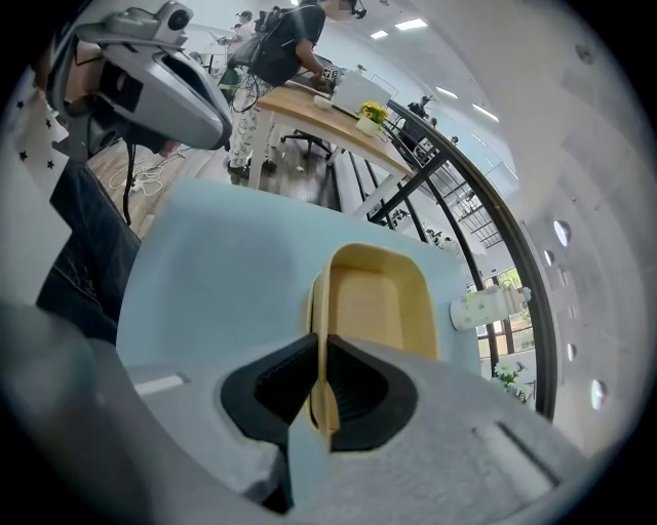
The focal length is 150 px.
<question>Could you estimate how far point 429,319 is from the camera, in centimetres? Return JSON.</question>
<answer>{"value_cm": 13.6}</answer>
<question>In this photo, does point 411,274 lie less than 6.8 centimetres from the point the shot was taken from? Return JSON.</question>
<answer>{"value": false}</answer>
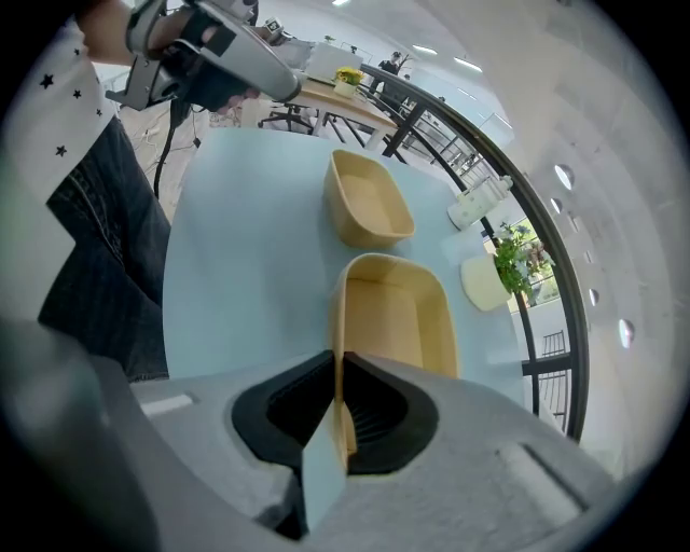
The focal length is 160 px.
<question>Could you estimate how far point 267,161 is from the camera, in centimetres? Return JSON.</question>
<answer>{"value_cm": 22.2}</answer>
<question>In this photo, does point 426,132 lie less than 100 centimetres from the point the shot was taken from? Return JSON.</question>
<answer>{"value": false}</answer>
